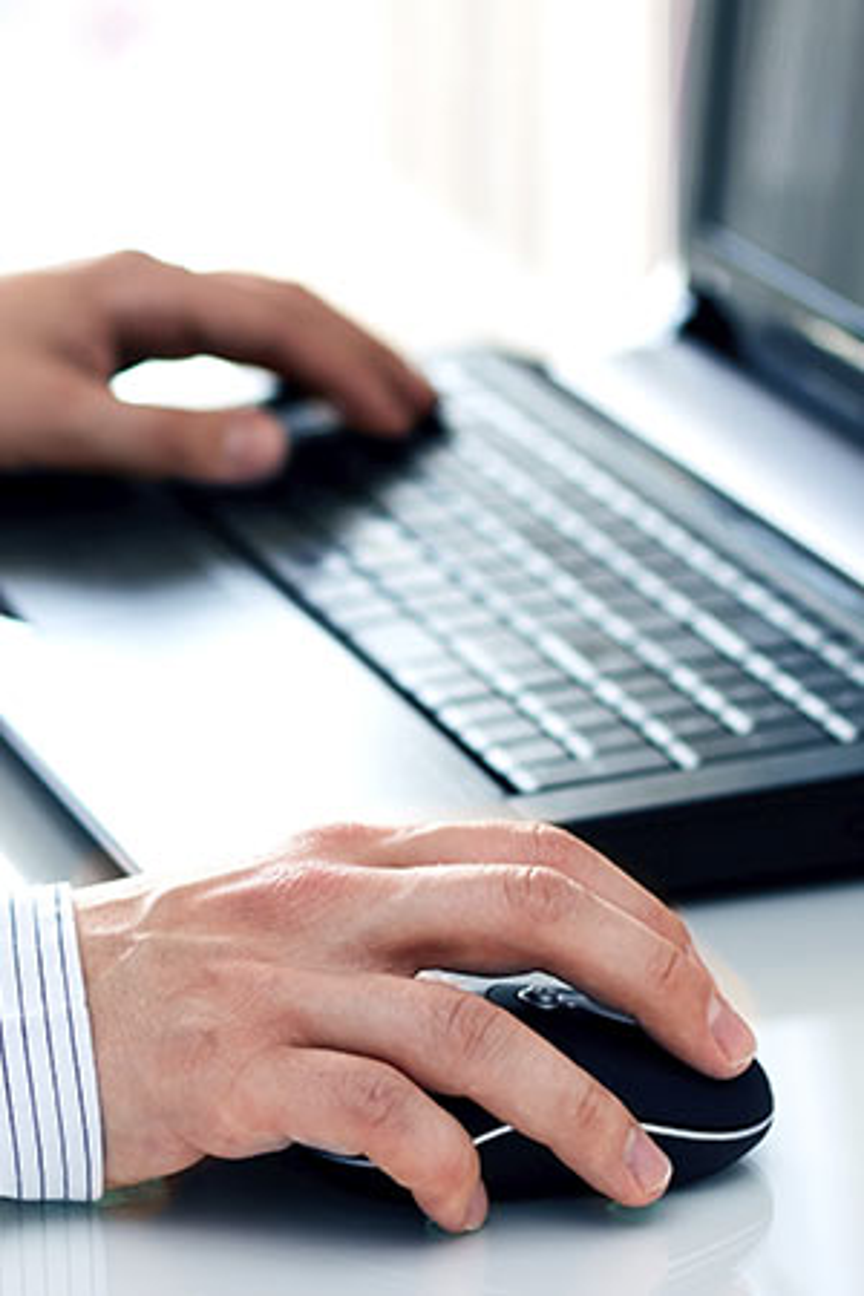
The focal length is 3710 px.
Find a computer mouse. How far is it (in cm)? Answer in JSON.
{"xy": [620, 1069], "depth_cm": 82.7}
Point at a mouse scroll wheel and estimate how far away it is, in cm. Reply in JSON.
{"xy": [568, 1000], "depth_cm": 84.1}
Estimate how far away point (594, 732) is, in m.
0.971
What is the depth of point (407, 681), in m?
1.007
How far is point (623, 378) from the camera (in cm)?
125.9
